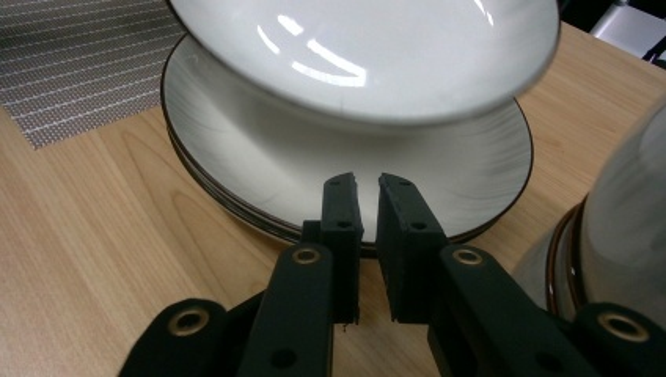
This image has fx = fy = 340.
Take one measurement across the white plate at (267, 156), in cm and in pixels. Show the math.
Real span ≈ 15.0 cm
Opposite edges: (166, 116), (522, 188)
Span in the image = √((522 - 166)² + (188 - 116)²) = 363 px
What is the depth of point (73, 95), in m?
0.187
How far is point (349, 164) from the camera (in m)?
0.180
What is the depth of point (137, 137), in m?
0.176
